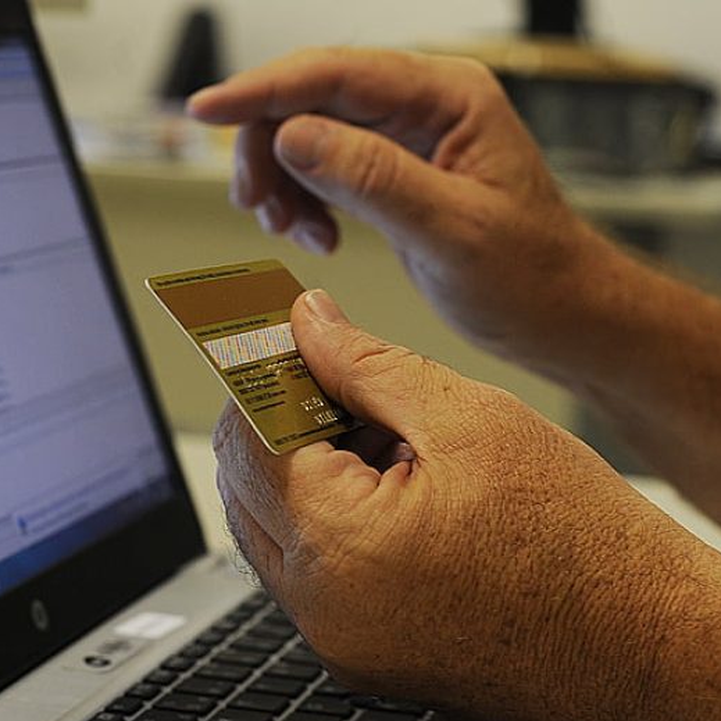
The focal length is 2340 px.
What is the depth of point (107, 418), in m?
0.77
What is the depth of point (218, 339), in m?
0.57
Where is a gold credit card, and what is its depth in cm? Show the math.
Pixel: (254, 346)
Edges: (199, 268), (318, 438)
Size in the image = sqrt((318 - 199)**2 + (438 - 268)**2) = 208 px
True size ~ 5.2 cm
Distance from the camera = focal length * true size / size in the image = 2340 * 5.2 / 208 = 58.5 cm
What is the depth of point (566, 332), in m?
0.89
